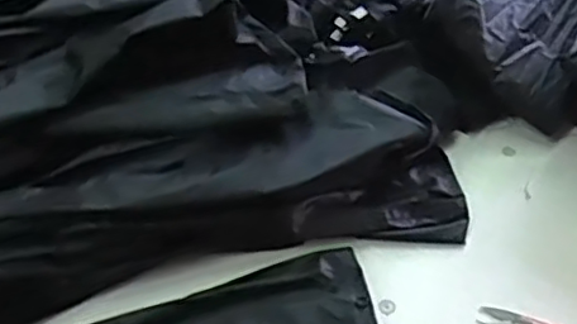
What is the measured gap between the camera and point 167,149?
687 mm

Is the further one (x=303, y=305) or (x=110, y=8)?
(x=110, y=8)

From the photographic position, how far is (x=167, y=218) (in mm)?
672

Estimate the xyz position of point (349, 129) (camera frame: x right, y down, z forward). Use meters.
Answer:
(0.059, -0.030, 0.708)

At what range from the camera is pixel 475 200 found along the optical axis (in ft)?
2.410

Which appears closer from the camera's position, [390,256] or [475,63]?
[390,256]

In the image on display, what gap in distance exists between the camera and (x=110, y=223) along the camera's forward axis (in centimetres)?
65.3

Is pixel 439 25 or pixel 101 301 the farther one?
pixel 439 25

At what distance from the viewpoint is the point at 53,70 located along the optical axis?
71.0 cm

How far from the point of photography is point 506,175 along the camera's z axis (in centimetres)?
76.5

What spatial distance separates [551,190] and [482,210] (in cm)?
8.4

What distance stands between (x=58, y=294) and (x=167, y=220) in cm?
10.2

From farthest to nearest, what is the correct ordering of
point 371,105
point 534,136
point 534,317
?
1. point 534,136
2. point 371,105
3. point 534,317

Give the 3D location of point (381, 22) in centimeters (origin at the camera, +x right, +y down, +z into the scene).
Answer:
(10.4, -15.6, 83.1)

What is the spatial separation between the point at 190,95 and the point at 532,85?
1.208 feet

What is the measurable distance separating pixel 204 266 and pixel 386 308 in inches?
6.42

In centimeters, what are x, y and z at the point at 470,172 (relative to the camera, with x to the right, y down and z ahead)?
(18.8, 1.2, 76.4)

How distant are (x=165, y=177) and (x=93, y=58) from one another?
0.411 ft

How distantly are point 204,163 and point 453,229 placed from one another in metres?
0.239

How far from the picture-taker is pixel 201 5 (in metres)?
0.708

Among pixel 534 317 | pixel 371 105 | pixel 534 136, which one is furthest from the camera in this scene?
pixel 534 136

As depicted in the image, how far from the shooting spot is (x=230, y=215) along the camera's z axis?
0.683 m

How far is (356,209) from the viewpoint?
0.709 m
